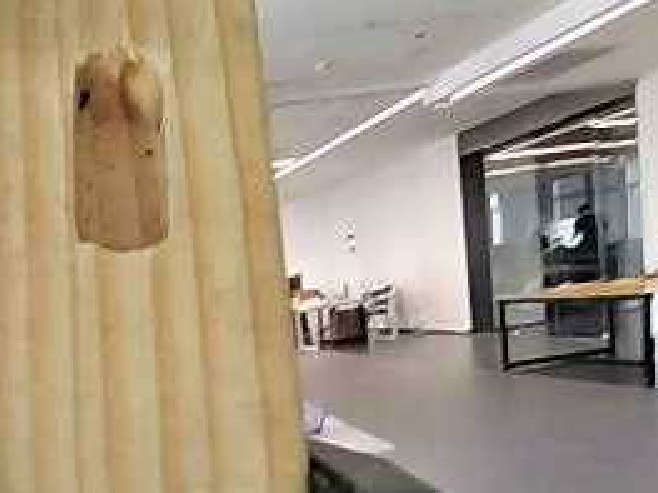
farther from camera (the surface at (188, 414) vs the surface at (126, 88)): the surface at (126, 88)
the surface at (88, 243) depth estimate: 8.8 cm
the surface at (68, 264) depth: 8.5 cm
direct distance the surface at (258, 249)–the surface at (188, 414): 2.2 cm
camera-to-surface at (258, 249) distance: 9.0 cm
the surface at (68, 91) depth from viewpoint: 9.8 cm
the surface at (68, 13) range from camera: 10.3 cm
